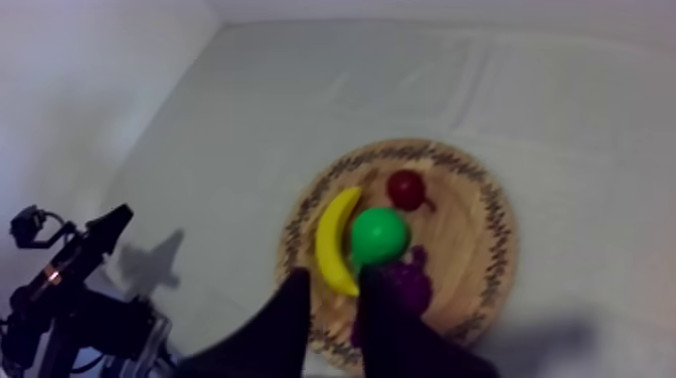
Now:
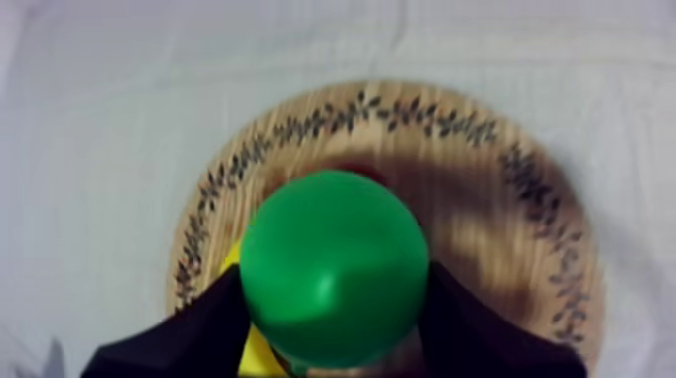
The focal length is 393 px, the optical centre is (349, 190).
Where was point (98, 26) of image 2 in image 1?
[288, 58]
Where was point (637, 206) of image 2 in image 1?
[550, 233]
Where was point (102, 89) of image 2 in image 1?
[283, 98]
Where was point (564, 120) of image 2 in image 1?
[523, 181]
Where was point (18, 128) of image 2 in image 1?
[205, 97]
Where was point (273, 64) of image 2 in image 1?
[390, 119]
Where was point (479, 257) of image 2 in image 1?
[456, 232]
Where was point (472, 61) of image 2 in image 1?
[486, 143]
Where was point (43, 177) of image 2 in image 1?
[219, 134]
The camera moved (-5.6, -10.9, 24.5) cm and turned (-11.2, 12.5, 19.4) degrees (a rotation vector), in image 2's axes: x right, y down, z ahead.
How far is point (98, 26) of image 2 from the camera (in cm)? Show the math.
In image 1: (288, 58)
Lens distortion: too large to triangulate
Estimated depth ≈ 39.1 cm
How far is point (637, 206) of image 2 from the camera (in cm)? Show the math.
In image 1: (550, 233)
Lens distortion: too large to triangulate
Estimated depth ≈ 20.4 cm
